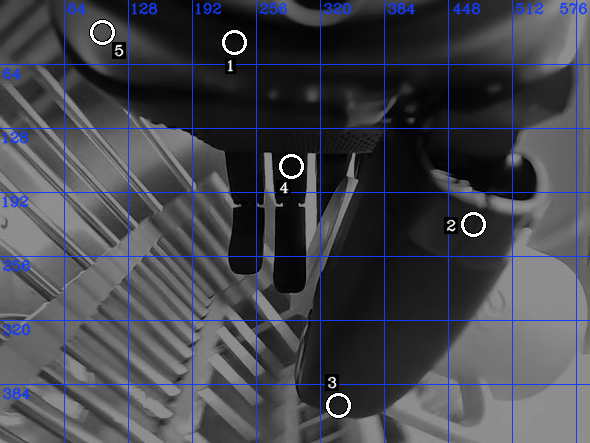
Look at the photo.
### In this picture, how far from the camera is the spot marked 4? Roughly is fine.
~5 inches

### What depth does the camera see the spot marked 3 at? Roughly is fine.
~3 inches

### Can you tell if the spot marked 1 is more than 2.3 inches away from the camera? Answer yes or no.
No

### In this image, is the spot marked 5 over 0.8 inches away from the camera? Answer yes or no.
Yes

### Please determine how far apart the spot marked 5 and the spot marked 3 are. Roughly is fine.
~4 inches

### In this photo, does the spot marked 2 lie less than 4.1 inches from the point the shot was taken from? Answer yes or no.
Yes

